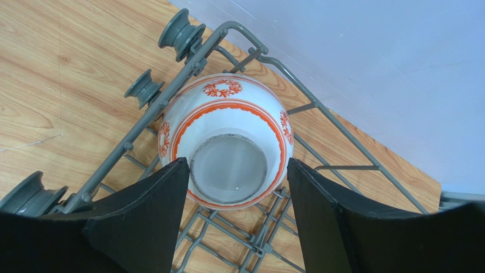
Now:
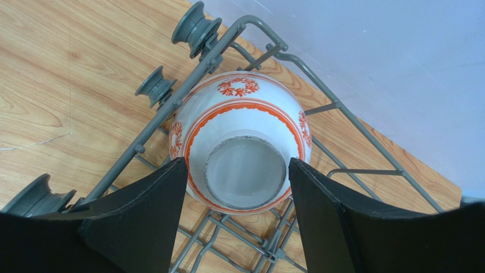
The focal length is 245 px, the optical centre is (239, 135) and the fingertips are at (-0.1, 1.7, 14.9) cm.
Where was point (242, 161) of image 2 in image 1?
[226, 157]
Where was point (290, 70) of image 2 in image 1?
[275, 72]
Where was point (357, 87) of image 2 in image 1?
[338, 88]
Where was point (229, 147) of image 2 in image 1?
[213, 145]
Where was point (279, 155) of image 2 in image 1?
[260, 151]
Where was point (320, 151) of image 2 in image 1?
[304, 149]
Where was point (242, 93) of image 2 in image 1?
[226, 94]
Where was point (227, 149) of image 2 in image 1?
[212, 146]
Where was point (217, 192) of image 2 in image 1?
[203, 187]
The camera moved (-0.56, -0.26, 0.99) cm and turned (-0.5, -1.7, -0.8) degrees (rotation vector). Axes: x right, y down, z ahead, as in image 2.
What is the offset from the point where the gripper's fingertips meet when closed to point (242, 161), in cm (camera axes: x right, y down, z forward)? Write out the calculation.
Same point in image 1: (226, 157)
Lens distortion: small
Without the rotation = (226, 157) rotated by (0.5, 1.7, 0.8) degrees = (233, 155)
Disparity in x = 233 - 242 = -9 px, too small to triangulate
Estimated depth ≈ 13.8 cm
Right of the camera = (x - centre x) * depth / focal length = (242 - 239) * 13.8 / 245 = 0.2 cm
Down from the camera = (y - centre y) * depth / focal length = (161 - 135) * 13.8 / 245 = 1.5 cm
Offset = (right, down, depth) - fingertips = (0.2, 1.5, 13.8) - (-0.1, 1.7, 14.9) = (0.3, -0.2, -1.1) cm
Between the fingers? maybe
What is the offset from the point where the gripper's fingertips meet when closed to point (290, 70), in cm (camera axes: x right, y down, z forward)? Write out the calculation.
Same point in image 1: (275, 72)
Lens distortion: small
Without the rotation = (275, 72) rotated by (0.5, 1.7, 0.8) degrees = (283, 70)
Disparity in x = 283 - 290 = -7 px, too small to triangulate
Estimated depth ≈ 26.8 cm
Right of the camera = (x - centre x) * depth / focal length = (290 - 239) * 26.8 / 245 = 5.6 cm
Down from the camera = (y - centre y) * depth / focal length = (70 - 135) * 26.8 / 245 = -7.1 cm
Offset = (right, down, depth) - fingertips = (5.6, -7.1, 26.8) - (-0.1, 1.7, 14.9) = (5.7, -8.8, 11.9) cm
Between the fingers? no
